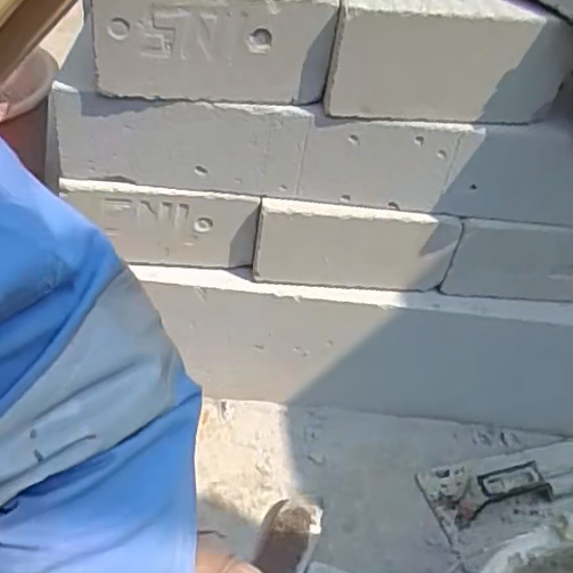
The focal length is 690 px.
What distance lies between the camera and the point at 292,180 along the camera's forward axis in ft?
2.10

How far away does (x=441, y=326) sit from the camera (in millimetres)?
761

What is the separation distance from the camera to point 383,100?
1.907 ft

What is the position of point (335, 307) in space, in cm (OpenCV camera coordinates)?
(5.1, 2.1, 73.0)

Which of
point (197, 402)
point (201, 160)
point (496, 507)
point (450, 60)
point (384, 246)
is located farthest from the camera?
point (496, 507)

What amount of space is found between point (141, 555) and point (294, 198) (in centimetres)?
46.1

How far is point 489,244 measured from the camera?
69.5 cm

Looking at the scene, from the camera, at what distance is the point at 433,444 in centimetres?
84.2

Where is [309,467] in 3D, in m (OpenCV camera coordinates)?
(0.025, 0.205, 0.799)

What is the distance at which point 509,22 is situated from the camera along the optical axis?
543 millimetres

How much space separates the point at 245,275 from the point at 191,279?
0.185 feet

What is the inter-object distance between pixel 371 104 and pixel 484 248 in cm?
20.7

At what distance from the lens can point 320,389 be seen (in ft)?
2.78

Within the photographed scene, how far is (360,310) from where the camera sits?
0.73 meters

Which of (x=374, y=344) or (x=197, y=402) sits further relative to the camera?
(x=374, y=344)

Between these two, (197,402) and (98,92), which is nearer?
(197,402)

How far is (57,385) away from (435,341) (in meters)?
0.61

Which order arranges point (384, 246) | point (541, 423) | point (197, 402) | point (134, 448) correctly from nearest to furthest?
point (134, 448) → point (197, 402) → point (384, 246) → point (541, 423)

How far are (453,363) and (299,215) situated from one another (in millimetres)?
274

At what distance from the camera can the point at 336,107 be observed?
585 mm

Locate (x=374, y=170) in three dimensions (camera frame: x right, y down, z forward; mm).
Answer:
(80, -108, 635)

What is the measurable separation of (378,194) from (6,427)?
496 millimetres
